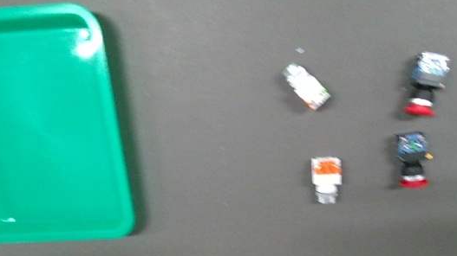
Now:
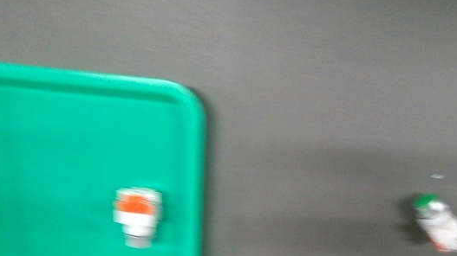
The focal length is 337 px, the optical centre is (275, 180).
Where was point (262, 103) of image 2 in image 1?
[148, 14]
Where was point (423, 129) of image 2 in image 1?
[276, 11]
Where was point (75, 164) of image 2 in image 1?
[23, 90]
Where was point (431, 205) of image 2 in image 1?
[290, 69]
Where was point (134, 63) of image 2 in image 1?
[49, 1]
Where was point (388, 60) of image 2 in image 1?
out of view
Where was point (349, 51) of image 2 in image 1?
out of view
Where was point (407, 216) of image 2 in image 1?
[283, 89]
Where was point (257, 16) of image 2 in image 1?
out of view
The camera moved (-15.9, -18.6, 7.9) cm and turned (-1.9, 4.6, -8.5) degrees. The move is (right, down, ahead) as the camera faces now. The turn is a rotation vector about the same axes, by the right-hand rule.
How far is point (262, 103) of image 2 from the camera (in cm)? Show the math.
Match in image 1: (148, 14)
Lens distortion: small
Without the rotation = (148, 14) rotated by (1.9, -4.6, 8.5) degrees = (142, -26)
Parallax in y = -26 - 103 = -129 px
Pixels from centre = -26 - 180 = -206 px
Depth = (focal length * move down - pixels from centre * move ahead) / parallax = (337 * (-18.6) - (-206) * 7.9) / (-129) = (-6268.2 - (-1627.4)) / (-129) = -4640.8 / (-129) = 36.0 cm
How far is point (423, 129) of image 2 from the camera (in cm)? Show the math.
Match in image 1: (276, 11)
Lens distortion: small
Without the rotation = (276, 11) rotated by (1.9, -4.6, 8.5) degrees = (275, -3)
Parallax in x = 275 - 423 = -148 px
Pixels from centre = 275 - 275 = 0 px
Depth = (focal length * move right - pixels from centre * move ahead) / parallax = (337 * (-15.9) - 0 * 7.9) / (-148) = (-5358.3 - 0) / (-148) = -5358.3 / (-148) = 36.2 cm
